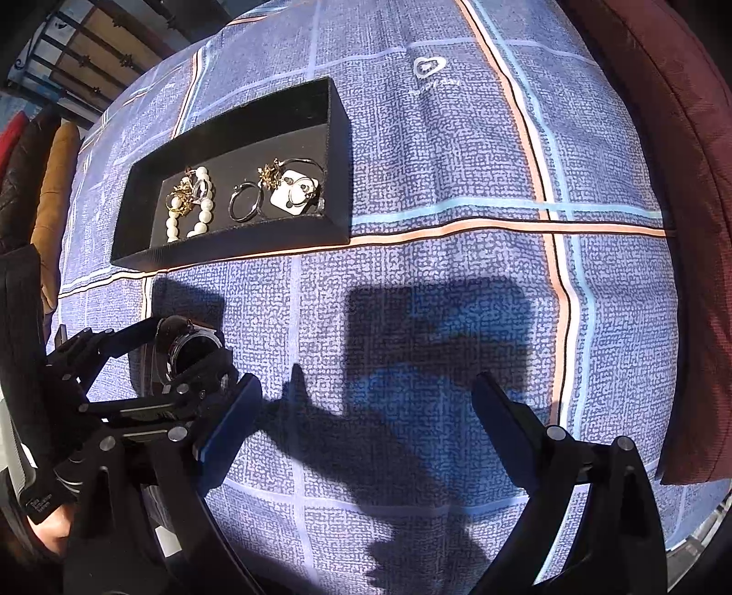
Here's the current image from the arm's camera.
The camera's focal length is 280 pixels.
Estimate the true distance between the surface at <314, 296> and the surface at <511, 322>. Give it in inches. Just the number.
4
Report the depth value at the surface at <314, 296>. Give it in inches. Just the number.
6
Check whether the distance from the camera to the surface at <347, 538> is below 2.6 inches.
no
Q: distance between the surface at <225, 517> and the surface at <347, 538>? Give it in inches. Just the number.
4
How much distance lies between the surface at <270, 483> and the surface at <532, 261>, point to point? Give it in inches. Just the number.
8
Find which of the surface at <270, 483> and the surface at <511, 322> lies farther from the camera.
surface at <270, 483>
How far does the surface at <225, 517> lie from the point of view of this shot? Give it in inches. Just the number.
6
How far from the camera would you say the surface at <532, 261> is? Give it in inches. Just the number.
5
